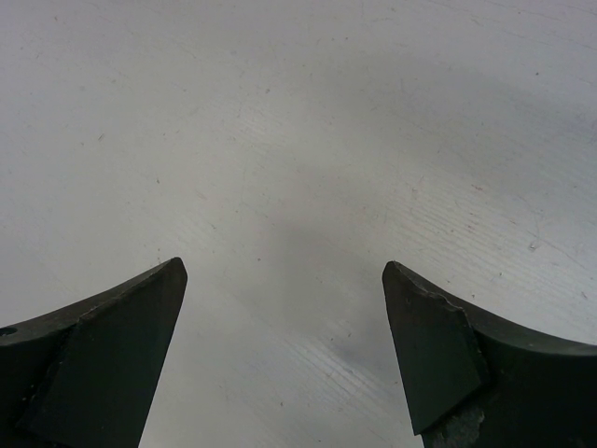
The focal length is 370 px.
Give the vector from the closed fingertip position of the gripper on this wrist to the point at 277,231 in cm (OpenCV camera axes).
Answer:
(-0.7, -1.5, 7.8)

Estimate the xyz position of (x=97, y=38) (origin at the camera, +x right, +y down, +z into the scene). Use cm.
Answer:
(-16.3, -15.5, 29.3)

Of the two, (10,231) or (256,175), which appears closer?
(256,175)

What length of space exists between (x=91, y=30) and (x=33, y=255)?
18.9 cm

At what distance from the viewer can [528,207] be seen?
18.7cm

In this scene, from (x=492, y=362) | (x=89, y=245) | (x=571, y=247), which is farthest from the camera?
(x=89, y=245)

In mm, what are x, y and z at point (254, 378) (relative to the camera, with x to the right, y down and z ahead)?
(-27, 90, 221)

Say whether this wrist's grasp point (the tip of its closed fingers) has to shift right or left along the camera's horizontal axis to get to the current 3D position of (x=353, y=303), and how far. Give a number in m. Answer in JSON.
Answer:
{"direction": "right", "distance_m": 0.037}

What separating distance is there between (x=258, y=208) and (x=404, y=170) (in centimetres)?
9.1

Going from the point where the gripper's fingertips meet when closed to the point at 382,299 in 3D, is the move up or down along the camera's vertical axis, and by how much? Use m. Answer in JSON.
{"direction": "down", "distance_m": 0.022}

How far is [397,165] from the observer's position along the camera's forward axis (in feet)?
0.688

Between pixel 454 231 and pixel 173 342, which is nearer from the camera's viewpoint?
pixel 454 231

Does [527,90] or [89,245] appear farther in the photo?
[89,245]

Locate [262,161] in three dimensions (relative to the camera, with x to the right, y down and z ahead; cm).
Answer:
(-2.3, -4.4, 23.6)

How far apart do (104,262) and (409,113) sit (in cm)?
23.3

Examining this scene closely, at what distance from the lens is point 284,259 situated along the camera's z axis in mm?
224

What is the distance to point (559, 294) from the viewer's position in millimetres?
179

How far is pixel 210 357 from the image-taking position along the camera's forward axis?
0.232 m

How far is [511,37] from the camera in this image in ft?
0.651

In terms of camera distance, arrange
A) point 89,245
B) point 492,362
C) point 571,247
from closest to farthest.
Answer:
point 492,362
point 571,247
point 89,245

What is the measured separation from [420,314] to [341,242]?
0.355 feet

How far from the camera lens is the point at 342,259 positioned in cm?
21.3

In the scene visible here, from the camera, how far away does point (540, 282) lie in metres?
0.182

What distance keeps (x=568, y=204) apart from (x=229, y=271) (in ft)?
0.630

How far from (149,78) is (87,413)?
0.253 m

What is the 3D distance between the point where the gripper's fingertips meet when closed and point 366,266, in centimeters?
7.4

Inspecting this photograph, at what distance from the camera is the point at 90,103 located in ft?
0.945
